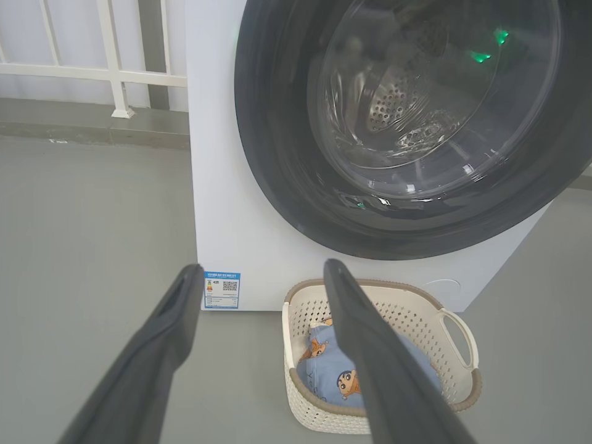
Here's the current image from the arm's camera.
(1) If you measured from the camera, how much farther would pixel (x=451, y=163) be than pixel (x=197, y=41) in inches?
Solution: approximately 7.0 inches
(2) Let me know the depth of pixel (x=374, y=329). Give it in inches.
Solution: approximately 3.1 inches
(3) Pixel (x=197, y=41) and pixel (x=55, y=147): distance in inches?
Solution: approximately 38.6 inches
